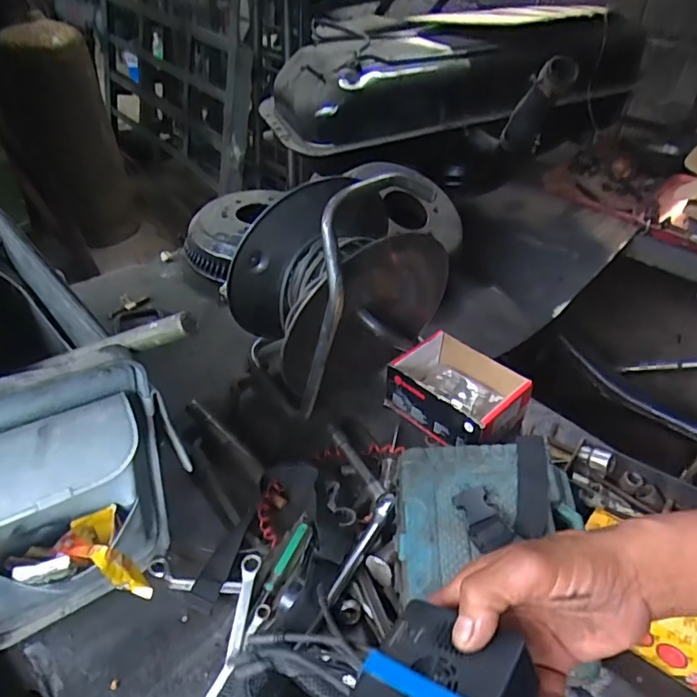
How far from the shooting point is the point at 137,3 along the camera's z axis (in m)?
2.05

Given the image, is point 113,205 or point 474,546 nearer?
point 474,546

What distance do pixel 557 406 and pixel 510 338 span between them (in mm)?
436

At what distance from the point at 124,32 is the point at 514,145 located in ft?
6.14

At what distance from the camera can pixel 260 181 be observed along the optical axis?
2209mm

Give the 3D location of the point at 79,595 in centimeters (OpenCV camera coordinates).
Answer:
(-29.2, 26.9, 60.0)

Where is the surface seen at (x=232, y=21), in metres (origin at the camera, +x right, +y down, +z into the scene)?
(-0.384, -1.081, 1.821)

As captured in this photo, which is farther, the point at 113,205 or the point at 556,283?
the point at 113,205

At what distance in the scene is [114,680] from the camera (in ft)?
1.80

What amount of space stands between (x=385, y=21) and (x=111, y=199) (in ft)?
4.48

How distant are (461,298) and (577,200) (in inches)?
18.03

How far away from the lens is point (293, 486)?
707mm

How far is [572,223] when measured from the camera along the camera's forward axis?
49.10 inches

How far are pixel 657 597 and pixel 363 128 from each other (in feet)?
3.38

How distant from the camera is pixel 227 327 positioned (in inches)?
37.60

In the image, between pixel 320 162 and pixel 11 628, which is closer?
pixel 11 628

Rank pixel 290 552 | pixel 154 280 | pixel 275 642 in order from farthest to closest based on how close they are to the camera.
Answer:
pixel 154 280
pixel 290 552
pixel 275 642

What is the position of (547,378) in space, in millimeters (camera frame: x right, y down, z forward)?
(496, 76, 1371)

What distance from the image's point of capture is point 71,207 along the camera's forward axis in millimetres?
1996

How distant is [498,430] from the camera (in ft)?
2.46

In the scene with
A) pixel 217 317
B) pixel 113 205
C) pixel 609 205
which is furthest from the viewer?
pixel 113 205

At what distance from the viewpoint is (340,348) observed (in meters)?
0.77

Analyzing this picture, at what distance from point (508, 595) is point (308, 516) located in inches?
15.55
